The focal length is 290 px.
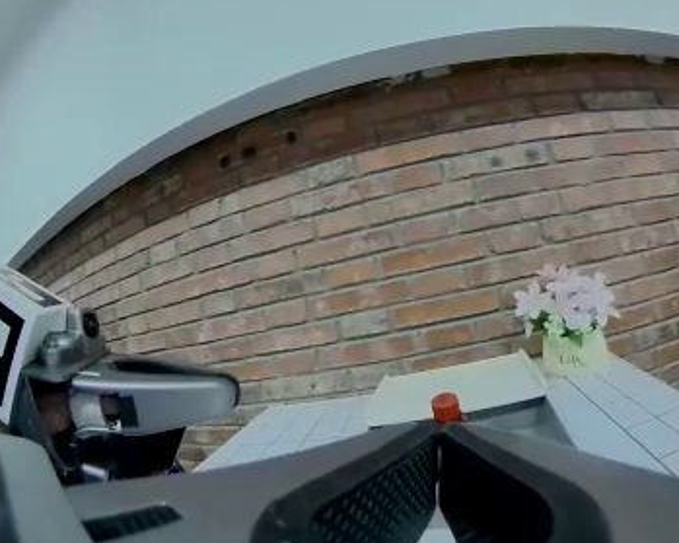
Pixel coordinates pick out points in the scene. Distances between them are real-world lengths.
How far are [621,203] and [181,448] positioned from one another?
1.437 metres

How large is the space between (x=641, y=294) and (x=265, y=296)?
35.39 inches

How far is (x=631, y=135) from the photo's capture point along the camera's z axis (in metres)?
0.430

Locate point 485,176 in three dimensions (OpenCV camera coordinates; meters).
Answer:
(0.301, -0.211, 0.560)

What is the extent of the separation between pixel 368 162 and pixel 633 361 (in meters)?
0.783

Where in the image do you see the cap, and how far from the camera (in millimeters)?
[444,407], 273 millimeters

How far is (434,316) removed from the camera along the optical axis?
0.602 metres

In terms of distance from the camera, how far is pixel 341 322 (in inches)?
26.60

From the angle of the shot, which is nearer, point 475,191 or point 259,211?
point 475,191

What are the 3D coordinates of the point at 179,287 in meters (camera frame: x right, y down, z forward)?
(-0.456, 0.041, 0.845)

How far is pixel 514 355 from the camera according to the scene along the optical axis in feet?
1.339

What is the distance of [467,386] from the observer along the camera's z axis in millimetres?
374

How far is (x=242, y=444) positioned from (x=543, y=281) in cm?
69.2

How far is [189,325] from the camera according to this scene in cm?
83.6

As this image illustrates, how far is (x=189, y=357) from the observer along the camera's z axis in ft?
2.764

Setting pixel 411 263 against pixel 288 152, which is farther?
pixel 288 152

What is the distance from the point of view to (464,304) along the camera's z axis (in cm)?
57.9

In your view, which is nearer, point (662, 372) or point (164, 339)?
point (662, 372)
